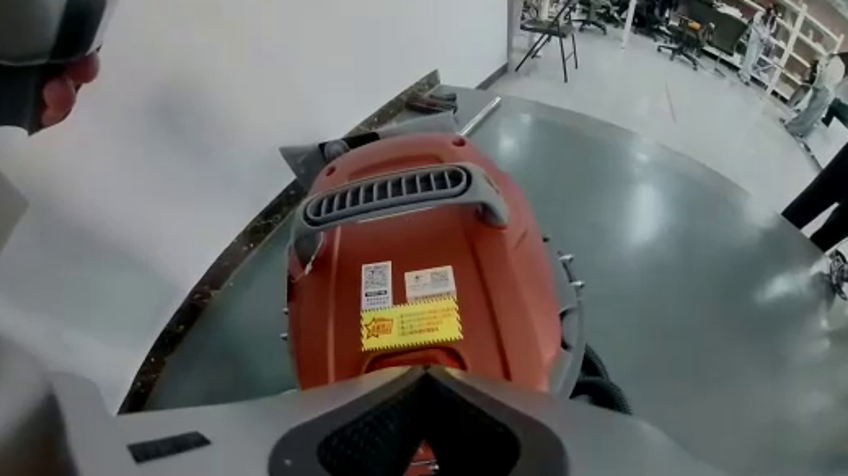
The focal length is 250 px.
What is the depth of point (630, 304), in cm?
50.5
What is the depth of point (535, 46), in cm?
174.2
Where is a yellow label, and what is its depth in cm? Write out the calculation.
Location: (411, 321)
Opposite edges: (361, 335), (459, 316)
Size in pixels = sqrt((459 - 361)^2 + (335 - 316)^2) = 100 px
True size: about 6.1 cm
Depth = focal length * true size / size in pixels = 250 * 6.1 / 100 = 15.2 cm
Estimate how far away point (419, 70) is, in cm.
107.6
